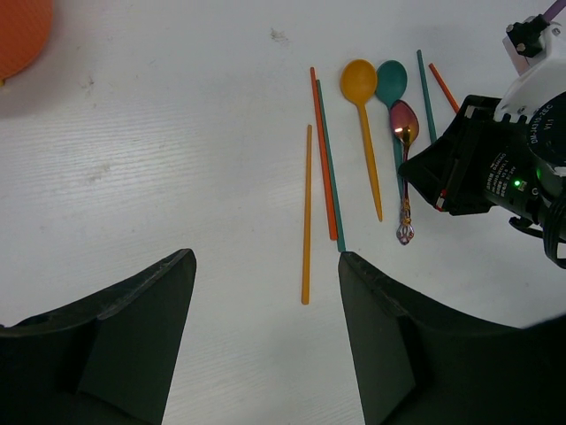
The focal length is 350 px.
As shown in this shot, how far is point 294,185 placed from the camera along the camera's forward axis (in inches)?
14.22

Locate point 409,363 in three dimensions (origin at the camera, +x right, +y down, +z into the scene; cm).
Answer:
(2.6, 2.9, 6.9)

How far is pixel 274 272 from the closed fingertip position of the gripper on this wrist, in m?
0.205

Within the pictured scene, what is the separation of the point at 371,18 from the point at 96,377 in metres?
0.443

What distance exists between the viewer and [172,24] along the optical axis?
1.121ft

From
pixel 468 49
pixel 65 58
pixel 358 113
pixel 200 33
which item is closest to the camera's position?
pixel 65 58

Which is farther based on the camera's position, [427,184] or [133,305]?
[427,184]

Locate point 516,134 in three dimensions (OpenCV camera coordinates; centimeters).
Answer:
(18.0, -6.4, 26.0)

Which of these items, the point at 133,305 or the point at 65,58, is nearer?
the point at 133,305

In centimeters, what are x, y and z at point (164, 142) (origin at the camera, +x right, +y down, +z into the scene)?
(-11.2, -7.3, 33.3)

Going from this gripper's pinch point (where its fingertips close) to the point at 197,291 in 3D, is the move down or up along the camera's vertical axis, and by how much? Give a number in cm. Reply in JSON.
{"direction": "down", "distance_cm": 5.4}

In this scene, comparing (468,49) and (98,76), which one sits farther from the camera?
(468,49)

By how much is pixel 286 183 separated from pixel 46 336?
0.311 meters

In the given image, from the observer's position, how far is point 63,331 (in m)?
0.063

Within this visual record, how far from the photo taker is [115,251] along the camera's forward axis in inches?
12.46

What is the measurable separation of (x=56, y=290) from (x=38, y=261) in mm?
30

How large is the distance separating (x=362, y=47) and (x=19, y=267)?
1.343 ft

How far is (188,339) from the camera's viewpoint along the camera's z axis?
327 millimetres

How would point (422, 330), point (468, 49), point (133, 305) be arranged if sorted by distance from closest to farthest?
1. point (422, 330)
2. point (133, 305)
3. point (468, 49)

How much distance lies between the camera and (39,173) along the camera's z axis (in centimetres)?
30.5

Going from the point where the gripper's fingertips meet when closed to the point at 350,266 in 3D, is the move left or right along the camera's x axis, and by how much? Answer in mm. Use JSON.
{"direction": "right", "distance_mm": 31}

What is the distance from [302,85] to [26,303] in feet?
1.096

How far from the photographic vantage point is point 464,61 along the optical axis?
424 millimetres

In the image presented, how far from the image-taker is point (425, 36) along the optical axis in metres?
0.412

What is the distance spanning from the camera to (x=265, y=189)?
0.354 m

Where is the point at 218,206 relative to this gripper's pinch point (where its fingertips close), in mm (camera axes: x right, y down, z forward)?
(-54, -28, 192)

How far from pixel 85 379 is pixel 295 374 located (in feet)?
1.028
